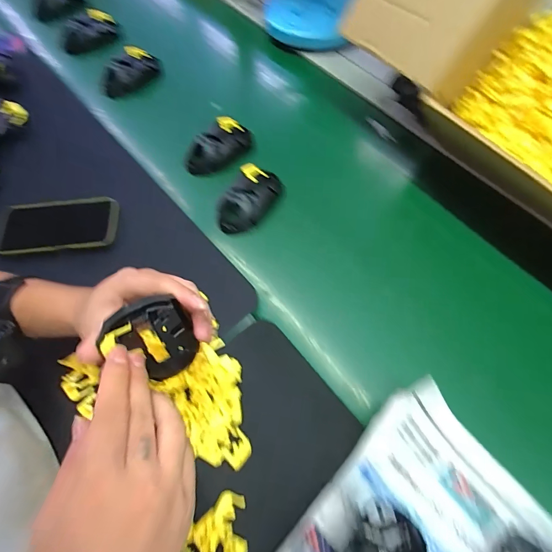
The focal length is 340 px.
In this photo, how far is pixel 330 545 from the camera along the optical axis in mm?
322

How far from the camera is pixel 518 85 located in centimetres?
44.6

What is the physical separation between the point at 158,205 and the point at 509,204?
53.2 centimetres

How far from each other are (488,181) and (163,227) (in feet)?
1.65

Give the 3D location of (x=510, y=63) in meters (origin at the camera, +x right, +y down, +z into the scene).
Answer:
(0.308, -0.279, 0.450)

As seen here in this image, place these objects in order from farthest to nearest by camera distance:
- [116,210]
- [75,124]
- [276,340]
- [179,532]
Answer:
[75,124] → [116,210] → [276,340] → [179,532]

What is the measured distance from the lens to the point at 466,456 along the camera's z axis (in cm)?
35.8

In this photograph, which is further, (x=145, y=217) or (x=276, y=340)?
(x=145, y=217)

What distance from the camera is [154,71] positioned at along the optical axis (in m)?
0.63

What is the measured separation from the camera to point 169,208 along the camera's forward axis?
51.3 centimetres

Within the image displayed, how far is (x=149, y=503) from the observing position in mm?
189

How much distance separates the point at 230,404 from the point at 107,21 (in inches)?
30.34

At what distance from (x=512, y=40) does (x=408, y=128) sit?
0.17 meters

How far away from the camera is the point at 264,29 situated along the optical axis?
2.198 feet

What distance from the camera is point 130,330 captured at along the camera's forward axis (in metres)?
0.24

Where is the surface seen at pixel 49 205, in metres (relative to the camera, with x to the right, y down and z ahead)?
(-0.333, -0.104, 0.505)

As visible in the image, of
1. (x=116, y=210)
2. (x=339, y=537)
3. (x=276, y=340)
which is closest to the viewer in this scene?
(x=339, y=537)

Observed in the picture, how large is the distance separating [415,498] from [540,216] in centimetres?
42.5

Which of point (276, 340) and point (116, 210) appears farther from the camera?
point (116, 210)

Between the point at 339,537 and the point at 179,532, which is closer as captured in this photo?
the point at 179,532

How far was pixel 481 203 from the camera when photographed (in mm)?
544

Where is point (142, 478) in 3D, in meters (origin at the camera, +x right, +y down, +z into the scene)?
(-0.075, 0.115, 0.194)

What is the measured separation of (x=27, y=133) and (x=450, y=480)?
2.495 ft
